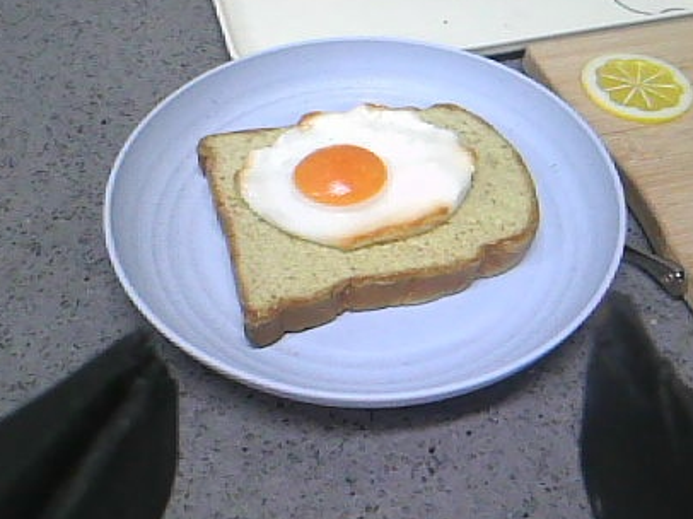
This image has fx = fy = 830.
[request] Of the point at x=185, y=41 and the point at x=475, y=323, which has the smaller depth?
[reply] point at x=475, y=323
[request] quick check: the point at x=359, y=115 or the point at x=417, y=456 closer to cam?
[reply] point at x=417, y=456
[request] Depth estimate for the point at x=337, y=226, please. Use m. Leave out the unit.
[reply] 0.344
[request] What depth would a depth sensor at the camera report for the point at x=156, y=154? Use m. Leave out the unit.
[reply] 0.390
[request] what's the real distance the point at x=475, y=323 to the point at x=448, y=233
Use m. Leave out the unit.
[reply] 0.039
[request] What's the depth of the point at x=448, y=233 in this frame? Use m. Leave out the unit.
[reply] 0.351
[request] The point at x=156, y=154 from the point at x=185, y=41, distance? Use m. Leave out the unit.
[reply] 0.128
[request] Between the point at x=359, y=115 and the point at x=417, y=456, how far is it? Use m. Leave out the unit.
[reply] 0.162
